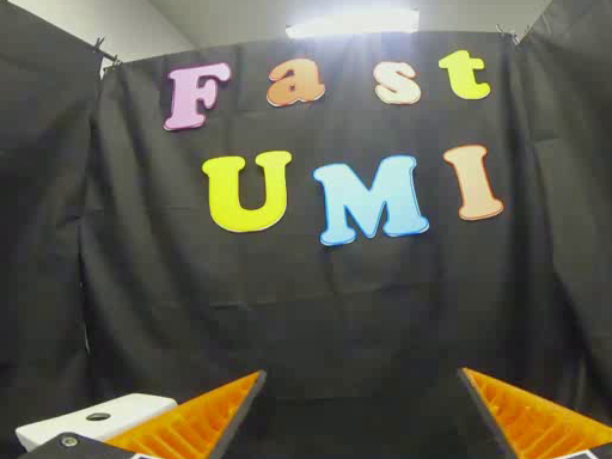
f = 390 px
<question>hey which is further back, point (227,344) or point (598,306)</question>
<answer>point (227,344)</answer>
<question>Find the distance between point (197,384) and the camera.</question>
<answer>122 cm</answer>
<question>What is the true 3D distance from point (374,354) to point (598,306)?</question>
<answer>72 cm</answer>
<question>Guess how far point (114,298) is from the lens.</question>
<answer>130 cm</answer>
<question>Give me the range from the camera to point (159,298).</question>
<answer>131 cm</answer>
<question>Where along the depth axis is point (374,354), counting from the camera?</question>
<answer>119 cm</answer>
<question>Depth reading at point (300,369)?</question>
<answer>120 cm</answer>
